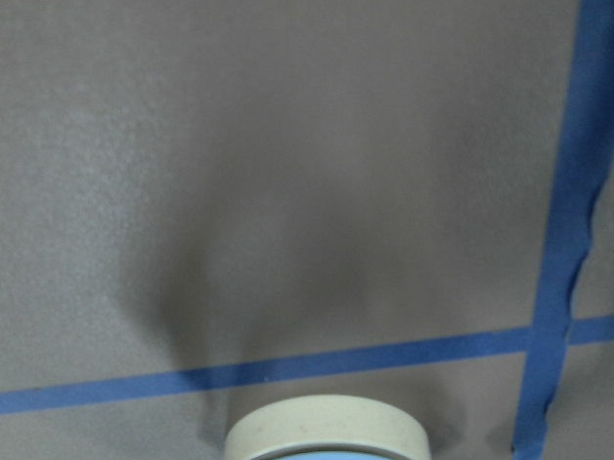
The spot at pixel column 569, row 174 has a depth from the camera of 0.098 m.
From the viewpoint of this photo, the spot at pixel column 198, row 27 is 0.079 m away.
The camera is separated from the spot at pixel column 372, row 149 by 0.094 m.
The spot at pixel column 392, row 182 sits 0.098 m from the camera.
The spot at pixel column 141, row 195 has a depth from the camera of 0.101 m.
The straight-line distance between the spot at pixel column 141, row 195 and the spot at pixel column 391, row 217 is 0.057 m.
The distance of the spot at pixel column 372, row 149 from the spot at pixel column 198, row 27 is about 0.040 m.
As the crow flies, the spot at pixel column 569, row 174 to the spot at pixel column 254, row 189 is 0.068 m.
